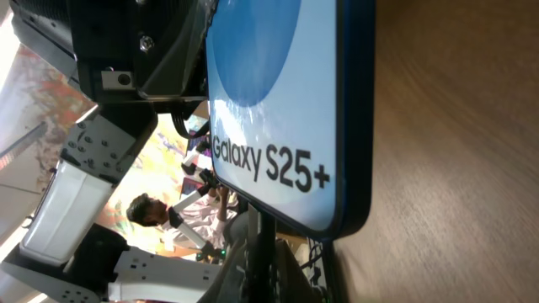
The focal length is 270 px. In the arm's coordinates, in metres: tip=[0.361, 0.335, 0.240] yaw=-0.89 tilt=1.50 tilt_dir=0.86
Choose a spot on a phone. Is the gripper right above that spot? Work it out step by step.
Phone: at (286, 109)
Going straight down, the gripper lands: right of the image
Offset right in the image ≈ 0.055 m (measured in the arm's xy plane; from this camera angle, the point appears left of the landing spot)
Offset up in the image ≈ -0.005 m
Image right, in the arm's axes = (cos(yaw), sin(yaw)) = (cos(-0.89), sin(-0.89)) = (0.629, -0.777)
Image up, in the arm's axes = (-sin(yaw), cos(yaw)) = (0.777, 0.629)
Move = offset right * image right + offset up * image up = 0.055 * (0.629, -0.777) + (-0.005) * (0.777, 0.629) = (0.031, -0.046) m
Goal = tip + move = (0.361, 0.335) + (0.031, -0.046) = (0.392, 0.289) m
Distance to move = sqrt(0.031^2 + (-0.046)^2) = 0.055 m
Lined up (within 0.02 m)? 0.055 >= 0.02, so no
